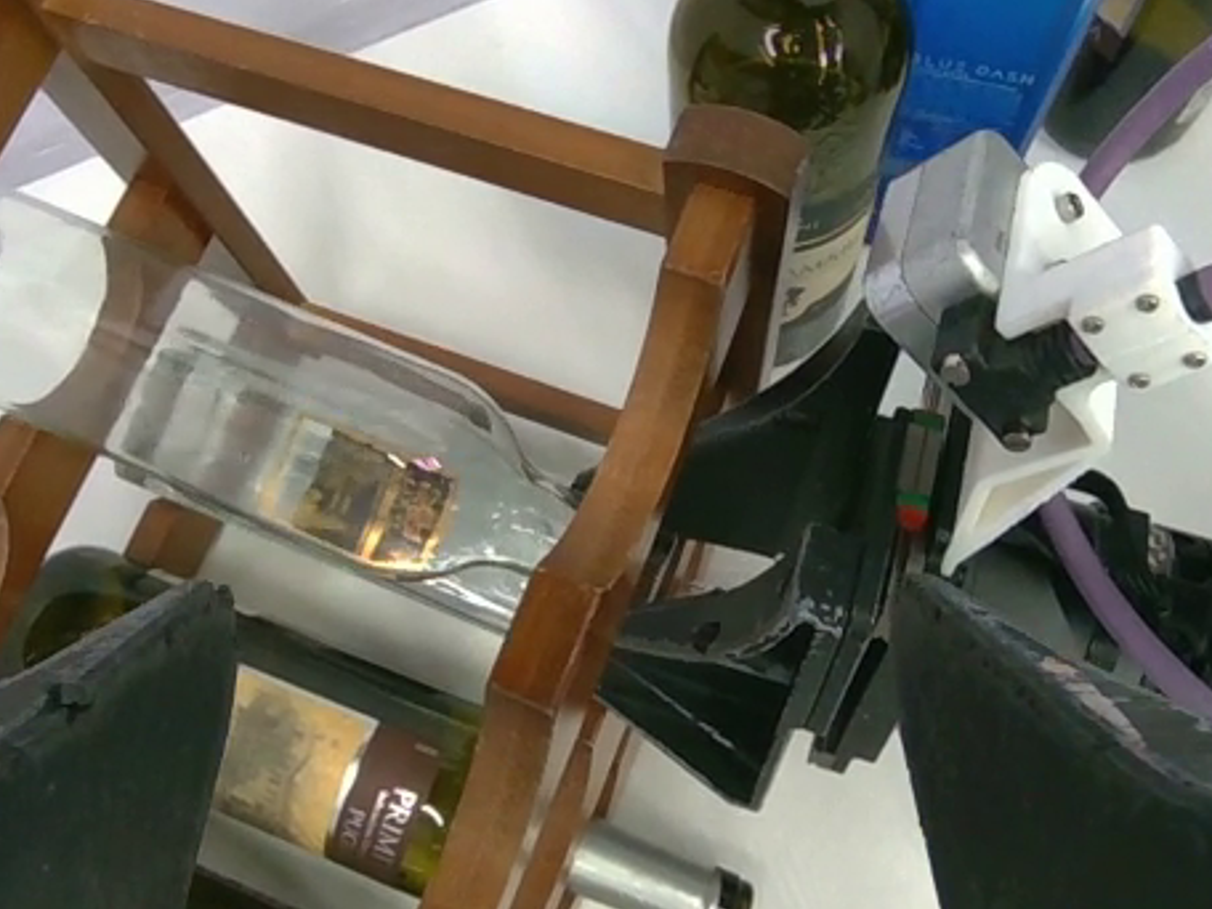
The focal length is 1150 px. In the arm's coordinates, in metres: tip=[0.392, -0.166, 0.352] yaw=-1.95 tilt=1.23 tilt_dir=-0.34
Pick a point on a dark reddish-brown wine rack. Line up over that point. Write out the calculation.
Dark reddish-brown wine rack: pixel (599, 586)
Where the gripper would land: (666, 783)
Gap right in the picture: about -0.002 m
Gap up in the picture: about 0.021 m
Picture right, in the arm's axes = (cos(yaw), sin(yaw)) = (cos(-1.95), sin(-1.95)) = (-0.370, -0.929)
Picture up, in the arm's axes = (-sin(yaw), cos(yaw)) = (0.929, -0.370)
Move = gap right * picture right + gap up * picture up = -0.002 * (-0.370, -0.929) + 0.021 * (0.929, -0.370) = (0.020, -0.006) m
Goal = tip + move = (0.392, -0.166) + (0.020, -0.006) = (0.412, -0.172) m
Length of the move = sqrt(0.020^2 + (-0.006)^2) = 0.021 m
Lined up before moving (within 0.02 m)? 0.021 >= 0.02, so no
